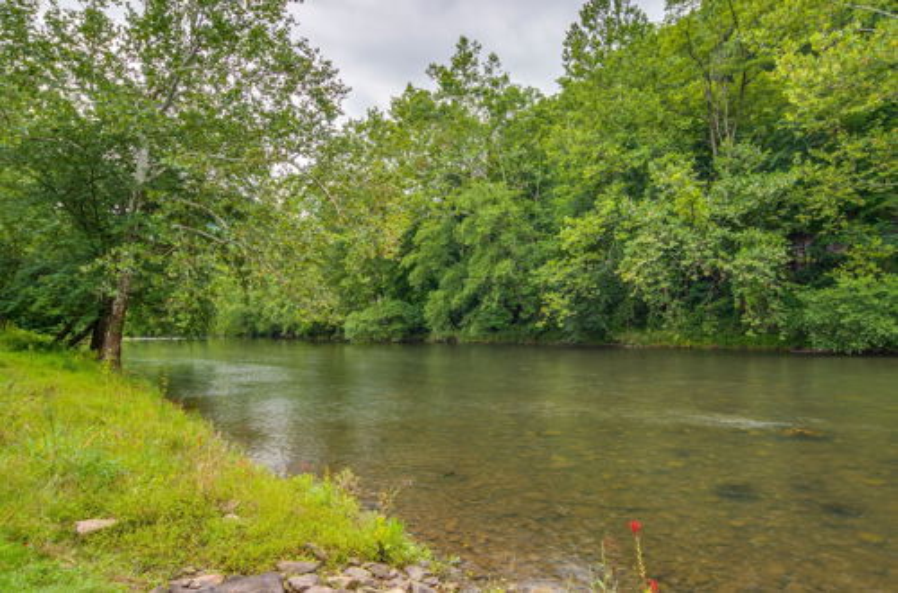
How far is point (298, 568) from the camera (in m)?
4.422
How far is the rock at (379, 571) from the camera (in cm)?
468.0
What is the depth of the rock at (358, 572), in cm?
451.8
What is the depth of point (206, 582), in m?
4.000
